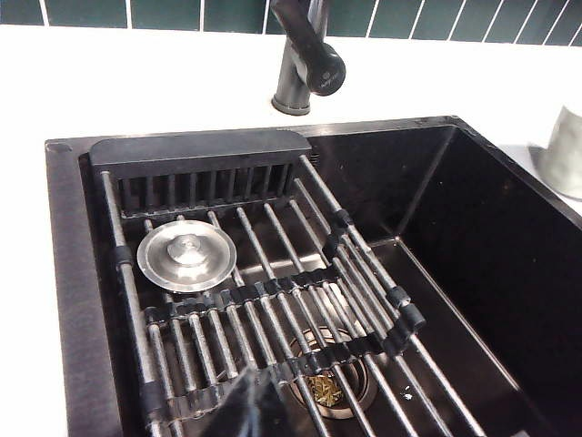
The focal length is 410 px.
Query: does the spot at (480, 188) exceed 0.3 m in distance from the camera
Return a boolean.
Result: True
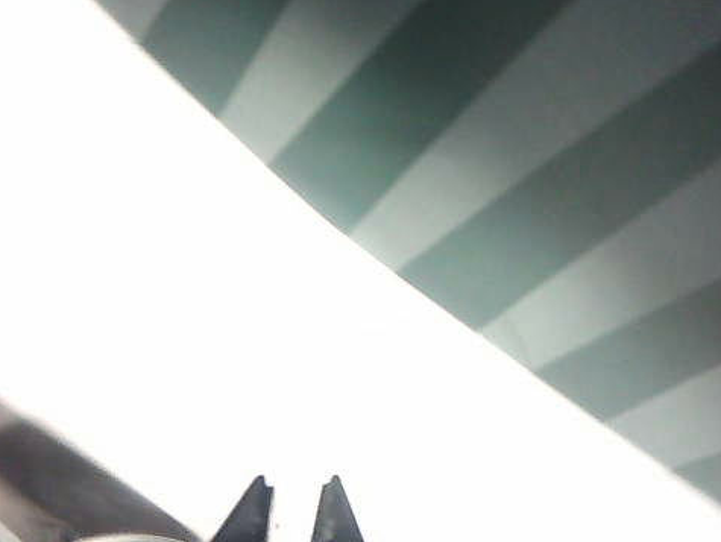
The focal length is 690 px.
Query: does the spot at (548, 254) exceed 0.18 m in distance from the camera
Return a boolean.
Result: True
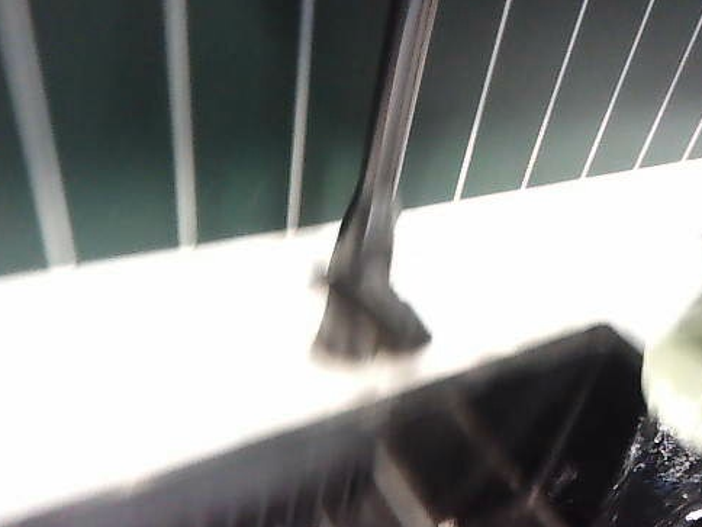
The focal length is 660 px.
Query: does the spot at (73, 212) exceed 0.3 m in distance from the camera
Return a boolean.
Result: True
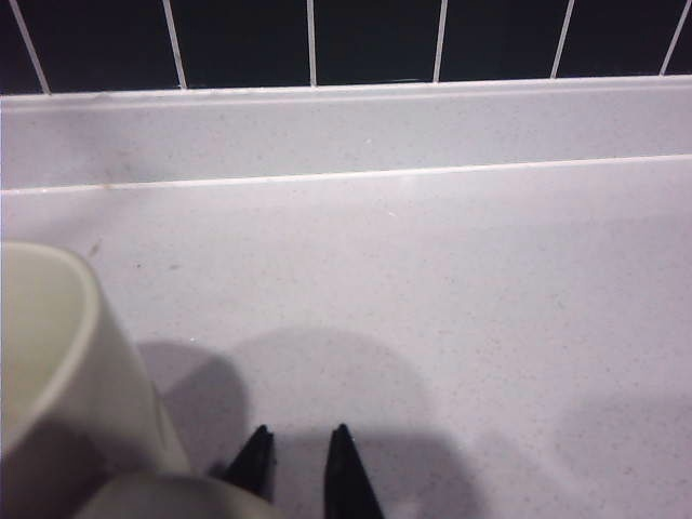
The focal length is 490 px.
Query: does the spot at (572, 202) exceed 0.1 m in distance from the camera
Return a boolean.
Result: True
